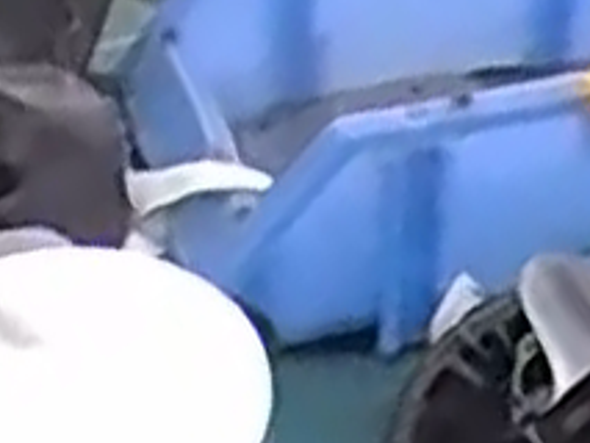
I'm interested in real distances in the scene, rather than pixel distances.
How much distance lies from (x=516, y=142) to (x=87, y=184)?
4.79 inches

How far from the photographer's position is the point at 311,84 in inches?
22.47

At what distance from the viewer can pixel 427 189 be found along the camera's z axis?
462mm

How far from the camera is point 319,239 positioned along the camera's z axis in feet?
1.520

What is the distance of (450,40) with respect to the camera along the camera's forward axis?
0.579 metres

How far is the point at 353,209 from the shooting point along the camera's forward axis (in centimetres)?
46.0

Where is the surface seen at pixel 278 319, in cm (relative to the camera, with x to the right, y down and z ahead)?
(-0.5, 2.6, 47.9)

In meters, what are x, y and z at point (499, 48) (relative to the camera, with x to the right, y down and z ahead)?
(0.066, -0.056, 0.583)

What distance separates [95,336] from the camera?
34.0 cm

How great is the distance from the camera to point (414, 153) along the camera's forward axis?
0.453m

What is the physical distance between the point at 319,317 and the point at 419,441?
11.1cm

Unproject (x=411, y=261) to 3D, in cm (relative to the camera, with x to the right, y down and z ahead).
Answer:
(3.1, 1.1, 47.8)

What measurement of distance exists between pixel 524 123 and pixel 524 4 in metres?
0.123

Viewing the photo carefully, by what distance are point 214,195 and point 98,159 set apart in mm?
40

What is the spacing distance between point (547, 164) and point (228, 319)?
5.52 inches

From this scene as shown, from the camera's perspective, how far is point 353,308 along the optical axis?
48.5cm

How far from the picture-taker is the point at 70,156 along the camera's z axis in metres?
0.501

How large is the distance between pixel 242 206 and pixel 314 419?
0.073 metres
